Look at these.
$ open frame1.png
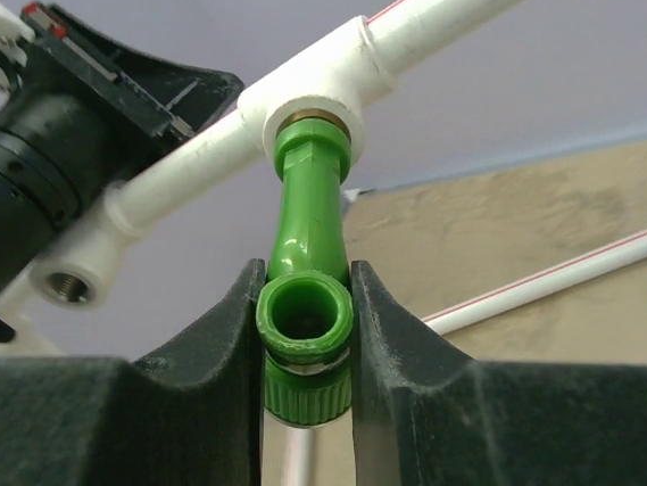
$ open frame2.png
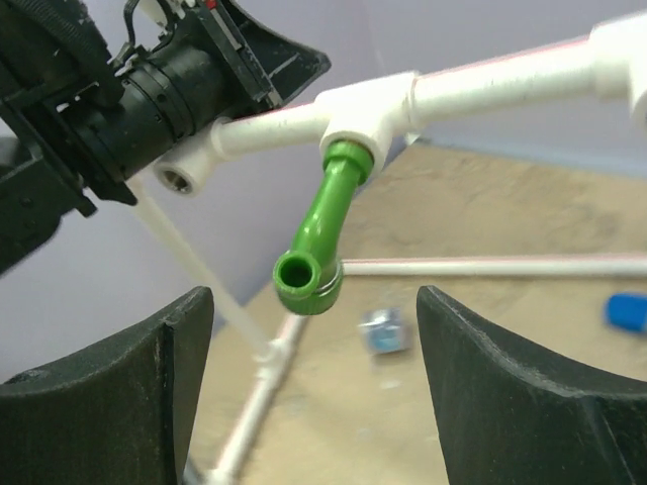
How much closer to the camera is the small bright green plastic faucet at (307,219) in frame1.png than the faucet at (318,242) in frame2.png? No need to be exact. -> 0.06 m.
